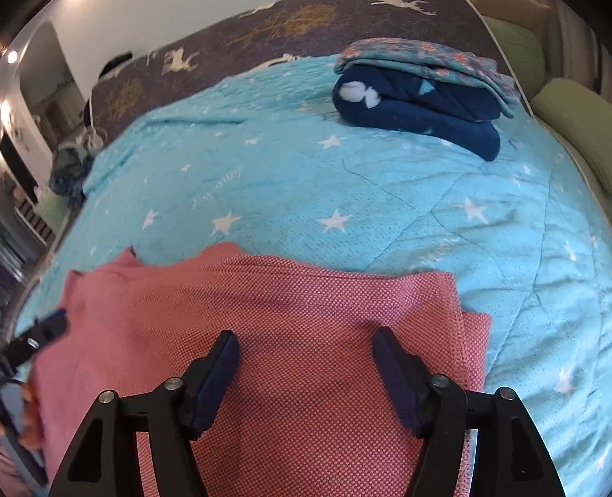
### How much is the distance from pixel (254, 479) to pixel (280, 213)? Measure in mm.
About 167 millimetres apart.

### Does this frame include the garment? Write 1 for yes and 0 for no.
1

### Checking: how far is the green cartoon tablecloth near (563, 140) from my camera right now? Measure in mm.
This photo doesn't show any green cartoon tablecloth.

